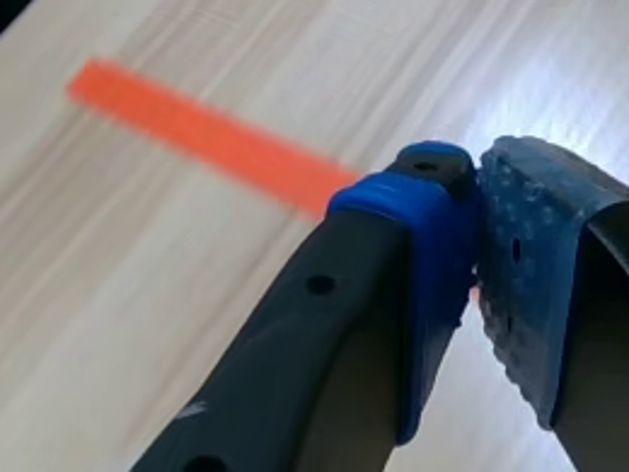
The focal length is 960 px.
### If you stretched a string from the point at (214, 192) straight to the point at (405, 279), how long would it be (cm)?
23.6 centimeters

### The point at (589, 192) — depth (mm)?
102 millimeters

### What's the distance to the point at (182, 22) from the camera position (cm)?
38.9 centimeters

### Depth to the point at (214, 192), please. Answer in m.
0.333 meters

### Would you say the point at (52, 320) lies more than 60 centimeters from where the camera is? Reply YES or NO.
NO

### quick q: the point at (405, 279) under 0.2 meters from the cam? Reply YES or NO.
YES

